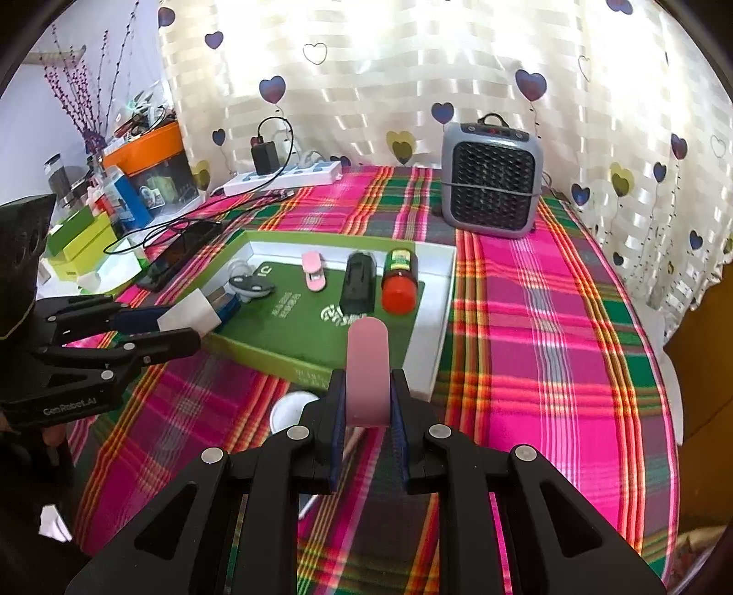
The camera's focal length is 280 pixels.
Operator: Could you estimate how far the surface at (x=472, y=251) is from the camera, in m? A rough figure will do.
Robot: The depth is 0.29 m.
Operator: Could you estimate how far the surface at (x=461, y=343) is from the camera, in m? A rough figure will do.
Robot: The depth is 0.21 m.
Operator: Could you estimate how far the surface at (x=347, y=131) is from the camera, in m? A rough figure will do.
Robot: The depth is 0.50 m.
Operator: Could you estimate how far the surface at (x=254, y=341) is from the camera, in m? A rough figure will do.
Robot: The depth is 0.23 m.
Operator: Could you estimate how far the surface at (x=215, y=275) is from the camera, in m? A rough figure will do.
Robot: The depth is 0.28 m.
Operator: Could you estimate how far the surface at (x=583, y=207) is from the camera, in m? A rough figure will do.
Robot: The depth is 0.42 m.
